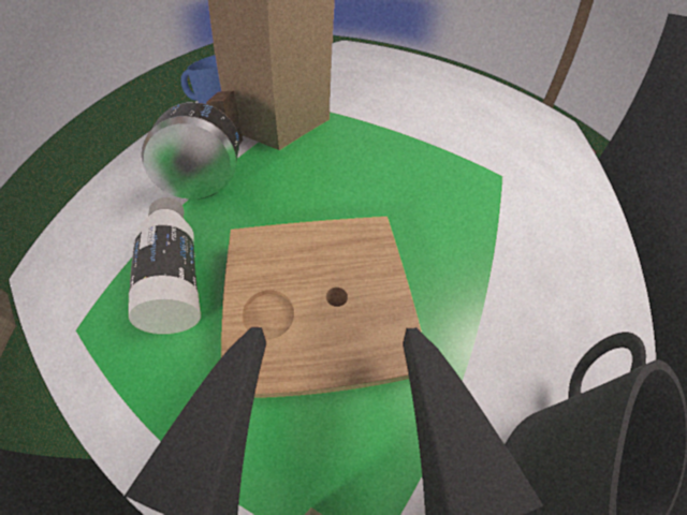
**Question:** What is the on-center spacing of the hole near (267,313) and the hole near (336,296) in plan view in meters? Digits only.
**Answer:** 0.040

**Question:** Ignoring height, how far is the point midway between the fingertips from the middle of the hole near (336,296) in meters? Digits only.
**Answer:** 0.031

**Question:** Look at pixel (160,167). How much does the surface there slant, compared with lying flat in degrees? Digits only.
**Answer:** 90

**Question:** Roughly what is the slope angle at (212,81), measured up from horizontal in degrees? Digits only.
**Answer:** 87

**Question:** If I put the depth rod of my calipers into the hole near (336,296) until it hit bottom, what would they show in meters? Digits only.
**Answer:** 0.021

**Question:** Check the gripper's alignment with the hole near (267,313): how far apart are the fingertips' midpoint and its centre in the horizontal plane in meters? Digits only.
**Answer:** 0.041

